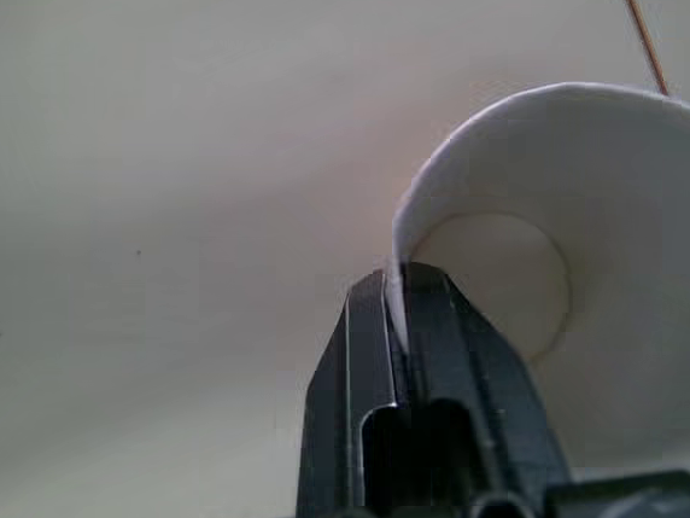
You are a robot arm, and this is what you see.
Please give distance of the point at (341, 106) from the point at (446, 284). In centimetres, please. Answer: 7.5 centimetres
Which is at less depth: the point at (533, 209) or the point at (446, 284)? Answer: The point at (446, 284)
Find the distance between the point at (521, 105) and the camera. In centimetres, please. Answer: 7.2 centimetres
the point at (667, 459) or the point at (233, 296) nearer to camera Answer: The point at (667, 459)
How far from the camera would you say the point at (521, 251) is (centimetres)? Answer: 12.5 centimetres
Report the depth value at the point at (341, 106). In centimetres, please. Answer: 13.2 centimetres
